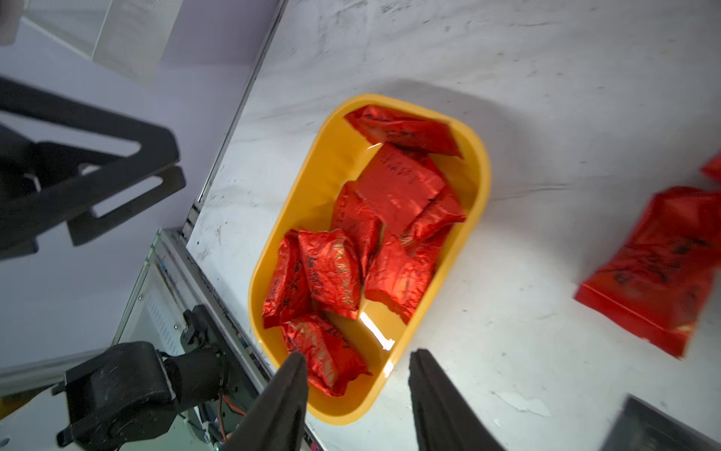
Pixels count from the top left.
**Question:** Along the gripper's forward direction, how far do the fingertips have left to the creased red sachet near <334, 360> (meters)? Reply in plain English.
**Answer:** To be level with the creased red sachet near <334, 360>, the gripper must still advance 0.087 m.

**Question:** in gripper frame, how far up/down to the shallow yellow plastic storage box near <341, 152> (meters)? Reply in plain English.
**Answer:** The up/down offset of the shallow yellow plastic storage box near <341, 152> from the tool axis, in the gripper's frame, is 0.027 m up.

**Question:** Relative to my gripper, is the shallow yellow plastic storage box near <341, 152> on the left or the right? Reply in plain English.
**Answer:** Horizontally, the shallow yellow plastic storage box near <341, 152> is offset from the gripper to the left.

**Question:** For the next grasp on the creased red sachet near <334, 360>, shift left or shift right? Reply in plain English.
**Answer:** To line up with the creased red sachet near <334, 360>, the gripper must shift left.

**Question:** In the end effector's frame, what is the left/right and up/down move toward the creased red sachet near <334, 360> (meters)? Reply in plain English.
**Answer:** To line the gripper up with the creased red sachet near <334, 360> in its own frame, it should move 0.020 m left and 0.117 m down.

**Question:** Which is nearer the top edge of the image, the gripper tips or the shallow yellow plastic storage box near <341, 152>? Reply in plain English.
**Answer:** The shallow yellow plastic storage box near <341, 152> is nearer the top of the image than the gripper tips.

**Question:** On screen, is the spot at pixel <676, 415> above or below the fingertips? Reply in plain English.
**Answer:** The spot at pixel <676, 415> appears below the fingertips in the image.

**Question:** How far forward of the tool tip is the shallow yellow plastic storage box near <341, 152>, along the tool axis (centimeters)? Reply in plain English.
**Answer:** Only counting the approach direction, the shallow yellow plastic storage box near <341, 152> is forward of the fingertip plane by 21.0 cm.

